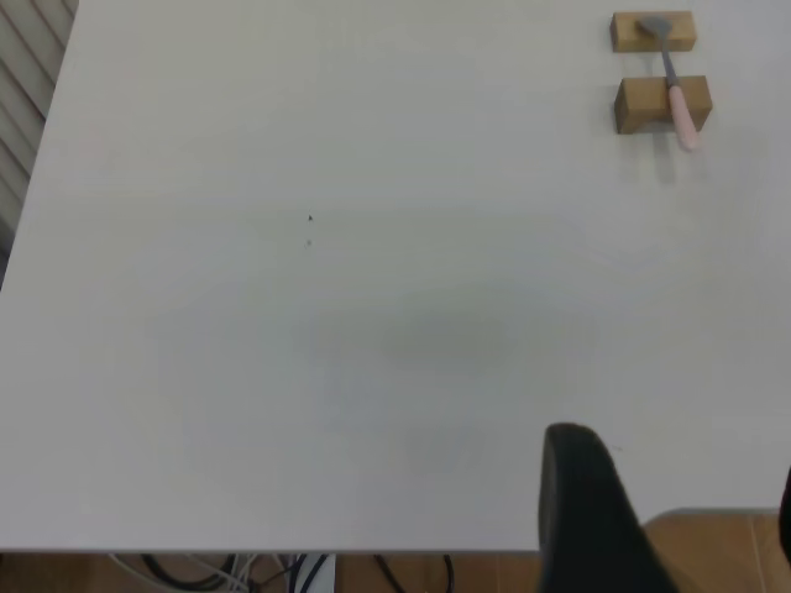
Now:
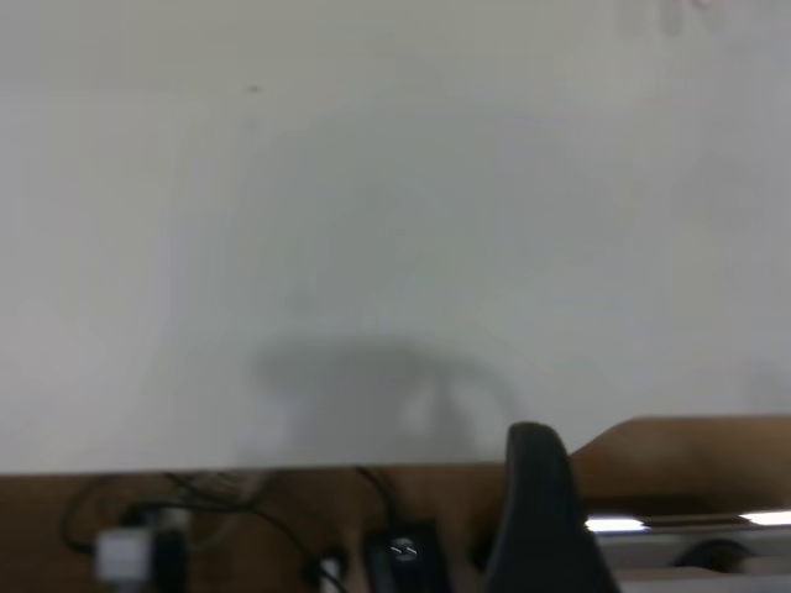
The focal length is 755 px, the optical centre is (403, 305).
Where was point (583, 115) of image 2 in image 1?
[602, 241]
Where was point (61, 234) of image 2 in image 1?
[140, 329]
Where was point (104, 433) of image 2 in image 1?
[150, 508]
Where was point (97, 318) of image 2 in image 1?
[160, 400]
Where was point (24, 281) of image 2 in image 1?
[100, 367]
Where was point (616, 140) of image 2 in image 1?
[632, 260]
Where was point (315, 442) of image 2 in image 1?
[355, 524]
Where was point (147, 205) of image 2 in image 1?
[219, 306]
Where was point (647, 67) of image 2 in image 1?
[654, 205]
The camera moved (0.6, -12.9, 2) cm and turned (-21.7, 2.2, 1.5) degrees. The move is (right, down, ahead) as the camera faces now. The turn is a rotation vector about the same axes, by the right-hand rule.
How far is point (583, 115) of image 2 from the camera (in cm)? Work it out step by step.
Same point in image 1: (602, 241)
Lens distortion: small
With the camera's turn undone = (602, 241) rotated by (21.7, -2.2, -1.5) degrees = (586, -76)
Disparity in y = -76 - 115 = -191 px
Pixels from centre = -76 - 305 = -381 px
Depth = (focal length × move down - pixels from centre × move ahead) / disparity = (755 × (-12.9) - (-381) × 2) / (-191) = (-9739.5 - (-762)) / (-191) = -8977.5 / (-191) = 47.0 cm
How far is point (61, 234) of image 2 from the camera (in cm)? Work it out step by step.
Same point in image 1: (140, 329)
Lens distortion: small
With the camera's turn undone = (140, 329) rotated by (21.7, -2.2, -1.5) degrees = (86, 38)
Disparity in y = 38 - 234 = -196 px
Pixels from centre = 38 - 305 = -267 px
Depth = (focal length × move down - pixels from centre × move ahead) / disparity = (755 × (-12.9) - (-267) × 2) / (-196) = (-9739.5 - (-534)) / (-196) = -9205.5 / (-196) = 47.0 cm
